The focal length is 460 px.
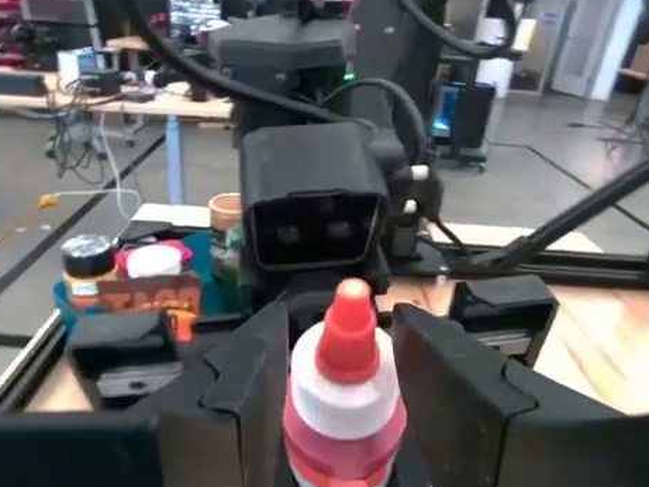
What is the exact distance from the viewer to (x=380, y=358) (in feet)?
0.361

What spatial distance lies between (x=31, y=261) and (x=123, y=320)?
2.381 meters

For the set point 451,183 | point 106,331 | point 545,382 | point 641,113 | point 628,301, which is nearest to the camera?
point 545,382

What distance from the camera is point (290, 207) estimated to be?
5.97 inches

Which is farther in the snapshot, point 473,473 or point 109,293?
point 109,293

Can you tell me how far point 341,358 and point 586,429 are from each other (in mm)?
62

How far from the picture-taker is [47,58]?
2137mm

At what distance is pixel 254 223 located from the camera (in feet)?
0.503

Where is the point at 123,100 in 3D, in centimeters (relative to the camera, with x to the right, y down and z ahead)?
(-80.1, -56.7, 176.5)

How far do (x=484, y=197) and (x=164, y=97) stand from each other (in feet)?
7.660

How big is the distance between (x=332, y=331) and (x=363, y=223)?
69mm

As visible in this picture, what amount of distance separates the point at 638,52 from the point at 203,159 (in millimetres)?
4806

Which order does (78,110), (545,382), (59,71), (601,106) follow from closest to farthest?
(545,382) → (78,110) → (59,71) → (601,106)

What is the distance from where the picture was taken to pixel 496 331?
0.603 feet

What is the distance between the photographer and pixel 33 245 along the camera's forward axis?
2.253 m

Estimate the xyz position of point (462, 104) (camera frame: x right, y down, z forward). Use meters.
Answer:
(1.121, -1.134, 3.791)

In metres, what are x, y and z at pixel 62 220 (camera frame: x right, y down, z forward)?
(-1.498, -0.133, 2.516)

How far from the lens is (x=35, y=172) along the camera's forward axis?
309.5 cm

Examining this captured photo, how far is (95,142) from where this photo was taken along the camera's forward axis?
3143 mm

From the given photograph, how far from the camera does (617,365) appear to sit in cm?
49.8

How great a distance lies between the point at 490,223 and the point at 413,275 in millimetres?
2488

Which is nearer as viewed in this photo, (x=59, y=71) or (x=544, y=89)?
(x=59, y=71)

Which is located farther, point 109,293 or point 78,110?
point 78,110
